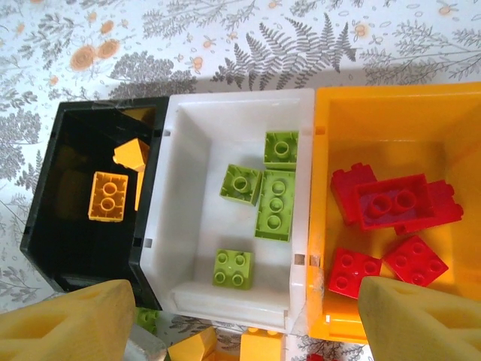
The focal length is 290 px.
tool tip to the orange bin at (403, 131) along axis (centimetres)	16.7
tool tip to the red lego at (351, 266) along axis (centimetres)	9.3
tool tip to the green brick at (241, 186) along axis (centimetres)	17.8
tool tip to the green lego at (233, 268) along axis (centimetres)	12.8
left or right from the gripper to the orange bin at (403, 131)	right
lateral gap from the gripper to the red lego at (351, 266) (centimetres; positive means right)	+7.7
fingertip-to-green lego at (233, 268) lateral offset (centimetres; count right as positive)	-0.8
